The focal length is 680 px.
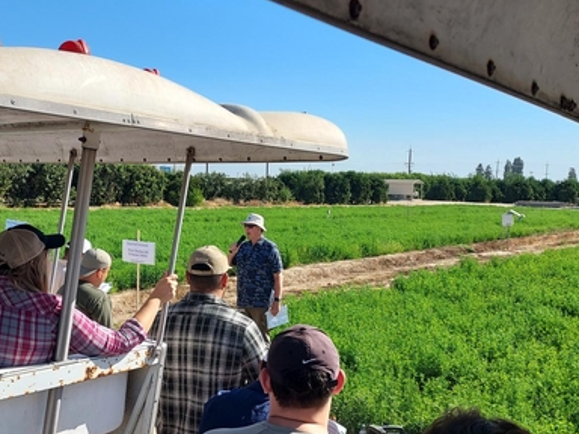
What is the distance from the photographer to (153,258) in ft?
14.8

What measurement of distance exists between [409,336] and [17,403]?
23.3 feet

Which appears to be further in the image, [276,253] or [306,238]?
[306,238]

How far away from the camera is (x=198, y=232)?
87.4 ft

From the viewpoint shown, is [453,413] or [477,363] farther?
[477,363]

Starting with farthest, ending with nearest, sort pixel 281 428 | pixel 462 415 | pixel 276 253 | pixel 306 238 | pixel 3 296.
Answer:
pixel 306 238 > pixel 276 253 > pixel 3 296 > pixel 281 428 > pixel 462 415

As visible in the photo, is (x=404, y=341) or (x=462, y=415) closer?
(x=462, y=415)

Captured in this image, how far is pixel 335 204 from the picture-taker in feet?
255

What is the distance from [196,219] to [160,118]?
1326 inches

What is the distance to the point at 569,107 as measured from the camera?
4.54 feet

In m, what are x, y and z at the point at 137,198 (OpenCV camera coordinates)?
(-10.84, -1.33, 48.28)

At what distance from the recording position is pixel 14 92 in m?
2.49

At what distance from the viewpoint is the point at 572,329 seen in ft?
35.4

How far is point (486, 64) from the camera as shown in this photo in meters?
1.14

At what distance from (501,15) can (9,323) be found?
2.78m

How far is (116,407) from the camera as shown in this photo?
3.77m

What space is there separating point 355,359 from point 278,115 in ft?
17.4

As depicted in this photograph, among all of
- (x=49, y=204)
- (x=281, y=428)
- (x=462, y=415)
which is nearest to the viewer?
(x=462, y=415)

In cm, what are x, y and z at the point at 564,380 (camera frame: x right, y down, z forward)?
(305, 182, 776)

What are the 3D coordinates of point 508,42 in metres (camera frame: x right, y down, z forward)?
(0.36, -0.29, 1.17)

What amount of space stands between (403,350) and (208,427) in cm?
659

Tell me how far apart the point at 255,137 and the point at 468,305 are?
10.6 m

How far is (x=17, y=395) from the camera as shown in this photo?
309 cm
